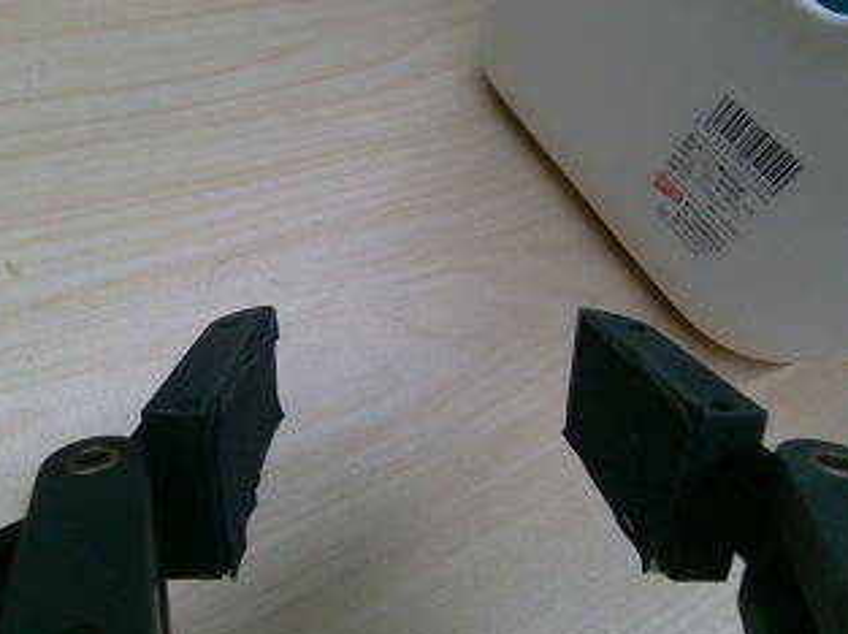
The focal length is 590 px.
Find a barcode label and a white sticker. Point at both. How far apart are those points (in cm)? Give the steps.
Barcode label: at (730, 123), depth: about 13.5 cm
White sticker: at (730, 169), depth: about 13.9 cm
Gap in the image plane: about 1.0 cm
Depth gap = 13.9 - 13.5 = 0.4 cm
Distance = sqrt(gap in the image plane^2 + depth gap^2) = sqrt(1.0^2 + 0.4^2) = 1.1 cm
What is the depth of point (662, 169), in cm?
15.6
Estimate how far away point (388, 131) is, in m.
0.208
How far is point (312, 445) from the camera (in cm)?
14.4
